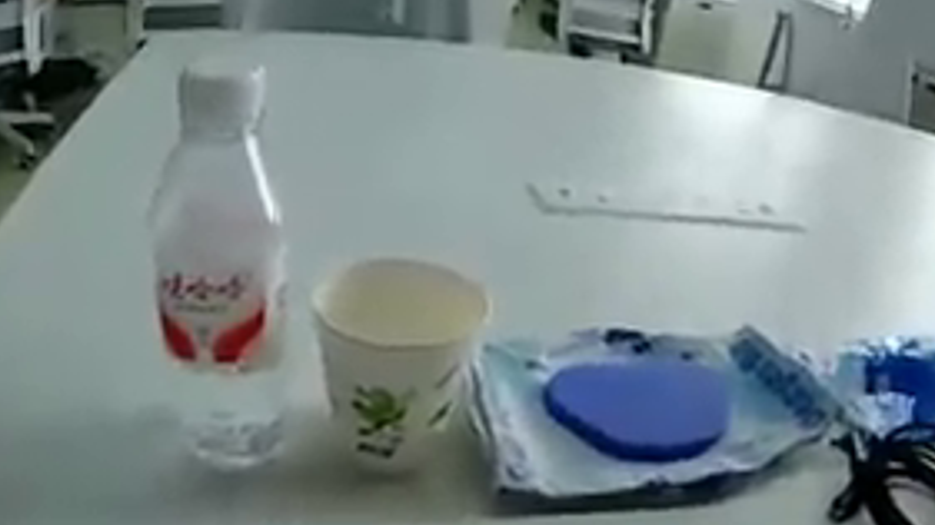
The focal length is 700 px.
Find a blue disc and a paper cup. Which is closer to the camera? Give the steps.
Blue disc: pixel (647, 410), depth: about 37.5 cm
Paper cup: pixel (394, 377), depth: about 27.4 cm
Compare the depths: 27.4 < 37.5
Answer: paper cup
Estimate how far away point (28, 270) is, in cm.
36.4
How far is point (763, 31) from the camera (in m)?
3.690
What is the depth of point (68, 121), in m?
2.181
